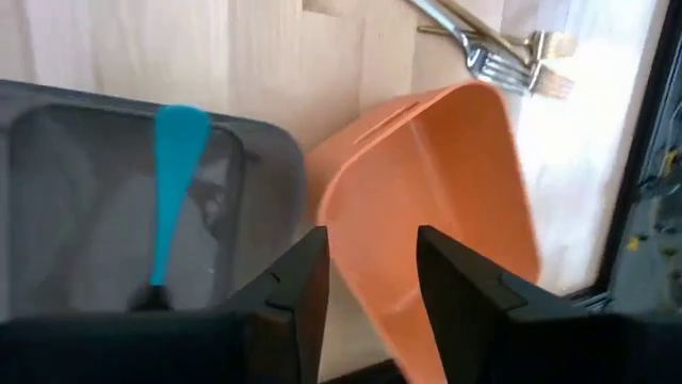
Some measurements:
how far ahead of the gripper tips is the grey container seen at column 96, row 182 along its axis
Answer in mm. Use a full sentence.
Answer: Counting only the direction the gripper points, the grey container seen at column 96, row 182 is ahead of the jaw tips by 90 mm.
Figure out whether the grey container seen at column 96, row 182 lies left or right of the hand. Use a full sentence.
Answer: In this image, the grey container seen at column 96, row 182 sits on the gripper's left.
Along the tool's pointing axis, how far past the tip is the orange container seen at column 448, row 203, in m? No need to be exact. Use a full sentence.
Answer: Projected onto the approach axis, the distance from the fingertips to the orange container seen at column 448, row 203 comes to 0.20 m.
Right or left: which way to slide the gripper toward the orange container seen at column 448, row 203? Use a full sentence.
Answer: Aligning the TCP with the orange container seen at column 448, row 203 requires a shift to the right.
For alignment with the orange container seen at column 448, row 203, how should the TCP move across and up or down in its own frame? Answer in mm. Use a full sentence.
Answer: The in-plane displacement from the gripper axis to the orange container seen at column 448, row 203 amounts to 88 mm to the right and 66 mm down.
